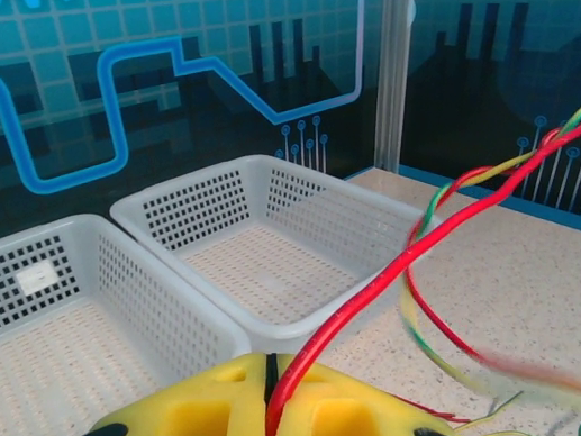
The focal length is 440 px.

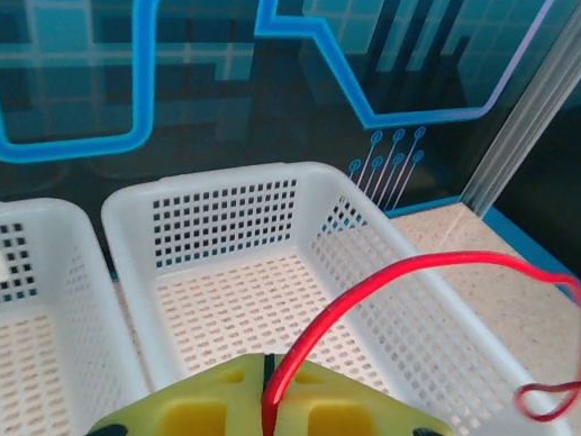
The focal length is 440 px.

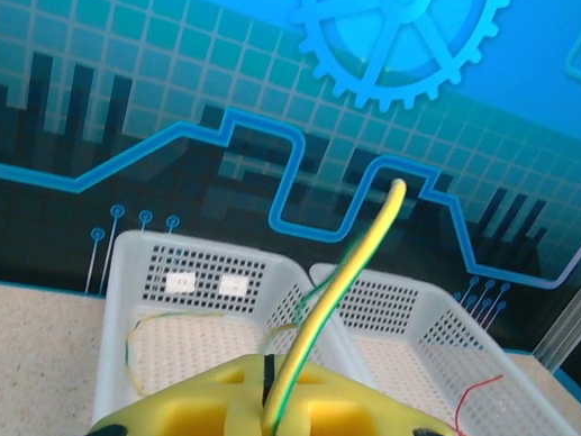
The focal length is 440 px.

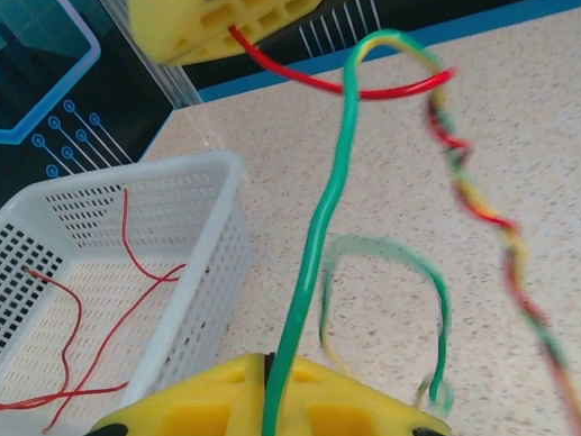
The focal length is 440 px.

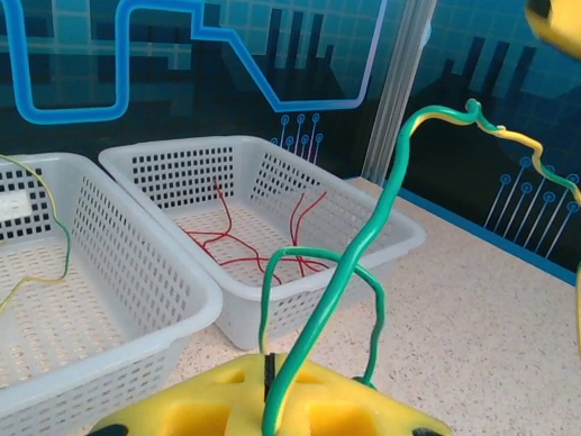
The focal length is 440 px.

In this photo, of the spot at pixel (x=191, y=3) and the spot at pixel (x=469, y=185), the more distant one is the spot at pixel (x=469, y=185).
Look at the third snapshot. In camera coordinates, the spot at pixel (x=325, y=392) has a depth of 73 millimetres.
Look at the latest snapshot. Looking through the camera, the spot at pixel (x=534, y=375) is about 475 millimetres away.
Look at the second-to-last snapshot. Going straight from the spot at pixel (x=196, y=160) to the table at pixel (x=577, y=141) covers 316 millimetres.
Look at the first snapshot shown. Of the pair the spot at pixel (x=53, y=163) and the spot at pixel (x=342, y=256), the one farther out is the spot at pixel (x=342, y=256).
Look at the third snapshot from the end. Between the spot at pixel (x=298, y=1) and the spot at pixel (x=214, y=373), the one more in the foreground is the spot at pixel (x=214, y=373).
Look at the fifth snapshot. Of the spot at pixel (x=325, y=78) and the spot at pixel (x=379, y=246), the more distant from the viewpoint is the spot at pixel (x=325, y=78).
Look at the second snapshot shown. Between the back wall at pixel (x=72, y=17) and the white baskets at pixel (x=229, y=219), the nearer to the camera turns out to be the back wall.
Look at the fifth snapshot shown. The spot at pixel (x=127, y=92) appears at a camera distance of 546 millimetres.
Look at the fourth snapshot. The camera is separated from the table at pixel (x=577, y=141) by 367 millimetres.
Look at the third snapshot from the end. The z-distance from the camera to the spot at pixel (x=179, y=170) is 557 millimetres.
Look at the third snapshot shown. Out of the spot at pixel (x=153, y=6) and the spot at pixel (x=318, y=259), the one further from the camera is the spot at pixel (x=318, y=259).
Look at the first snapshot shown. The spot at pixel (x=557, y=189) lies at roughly 733 millimetres from the camera.
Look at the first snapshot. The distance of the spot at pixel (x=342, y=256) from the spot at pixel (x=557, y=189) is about 404 millimetres.
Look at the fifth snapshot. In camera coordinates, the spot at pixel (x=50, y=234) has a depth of 518 millimetres.
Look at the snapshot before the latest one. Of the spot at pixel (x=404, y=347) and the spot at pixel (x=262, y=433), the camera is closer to the spot at pixel (x=262, y=433).
